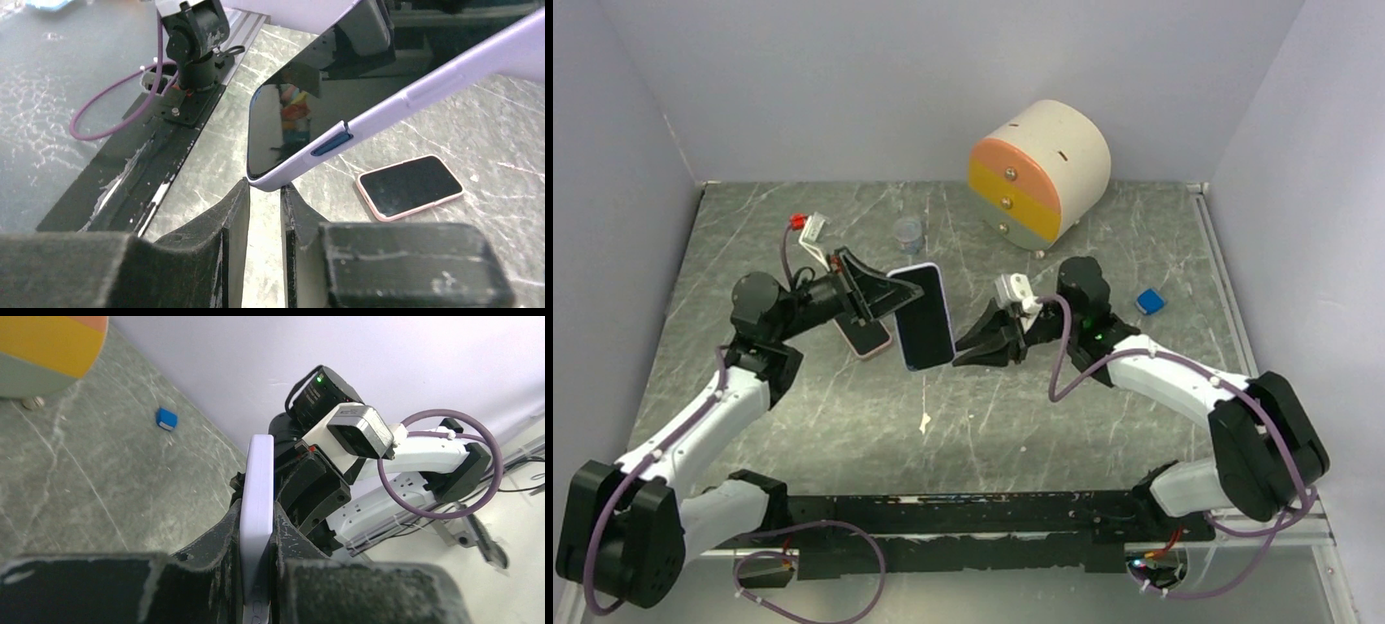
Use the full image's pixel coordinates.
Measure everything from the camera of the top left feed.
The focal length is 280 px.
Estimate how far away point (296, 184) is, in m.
0.396
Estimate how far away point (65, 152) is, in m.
0.390
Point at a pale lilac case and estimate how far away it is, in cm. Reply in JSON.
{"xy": [385, 114], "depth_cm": 9.8}
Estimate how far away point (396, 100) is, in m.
0.094
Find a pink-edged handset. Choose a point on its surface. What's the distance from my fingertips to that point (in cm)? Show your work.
Where the fingertips would meet: at (266, 187), depth ≈ 14.9 cm
Pink-edged handset: at (410, 187), depth ≈ 39.7 cm
Forward = object depth - fingertip depth = 39.7 - 14.9 = 24.8 cm
Right of the fingertips ≈ 19.6 cm
Down from the fingertips ≈ 3.0 cm
Distance = √(forward² + right² + down²) = √(24.8² + 19.6² + 3.0²) = 31.8 cm
